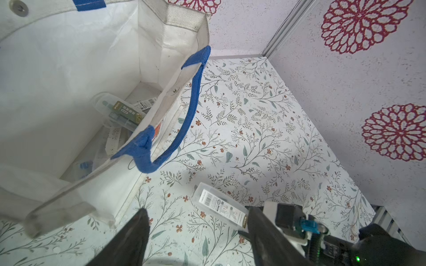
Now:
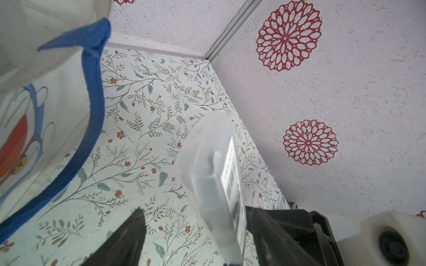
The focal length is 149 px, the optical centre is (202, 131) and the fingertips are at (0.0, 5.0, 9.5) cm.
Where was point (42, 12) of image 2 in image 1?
[169, 49]
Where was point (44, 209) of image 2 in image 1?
[162, 164]
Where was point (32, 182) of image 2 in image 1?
[156, 148]
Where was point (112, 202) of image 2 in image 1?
[196, 167]
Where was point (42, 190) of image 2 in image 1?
[160, 153]
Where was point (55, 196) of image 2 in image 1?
[166, 157]
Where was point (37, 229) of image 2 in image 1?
[159, 174]
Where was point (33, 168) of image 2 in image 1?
[156, 140]
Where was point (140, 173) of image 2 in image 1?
[212, 150]
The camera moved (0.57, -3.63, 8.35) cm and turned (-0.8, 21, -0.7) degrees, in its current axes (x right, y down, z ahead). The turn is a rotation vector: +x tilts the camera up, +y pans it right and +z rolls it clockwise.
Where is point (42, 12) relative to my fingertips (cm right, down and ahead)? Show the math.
In image 1: (169, 49)
Lens distortion: small
Corrected for the turn = (169, 49) rotated by (0.8, -21, 0.7) degrees = (104, 31)
Disparity in x = 104 − 42 = 62 px
Pixels from centre = 104 − 202 = -98 px
Depth = (focal length × move right − pixels from centre × move ahead) ÷ disparity = (149 × 0.57 − (-98) × 8.35) ÷ 62 = (84.93 − (-818.3)) ÷ 62 = 903.23 ÷ 62 = 14.6 cm
Right of the camera ≈ -15.8 cm
Down from the camera ≈ -11.0 cm
Offset = (right, down, depth) − fingertips = (-15.8, -11.0, 14.6) − (0.0, 5.0, 9.5) = (-15.8, -16.0, 5.1) cm
Between the fingers? no
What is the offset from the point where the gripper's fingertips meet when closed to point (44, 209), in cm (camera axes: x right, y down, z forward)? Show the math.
In image 1: (162, 164)
Lens distortion: small
Corrected for the turn = (162, 164) rotated by (0.8, -21, 0.7) degrees = (93, 167)
Disparity in x = 93 − 44 = 49 px
Pixels from centre = 93 − 202 = -109 px
Depth = (focal length × move right − pixels from centre × move ahead) ÷ disparity = (149 × 0.57 − (-109) × 8.35) ÷ 49 = (84.93 − (-910.15)) ÷ 49 = 995.08 ÷ 49 = 20.3 cm
Right of the camera ≈ -21.7 cm
Down from the camera ≈ 10.0 cm
Offset = (right, down, depth) − fingertips = (-21.7, 10.0, 20.3) − (0.0, 5.0, 9.5) = (-21.7, 5.0, 10.8) cm
Between the fingers? no
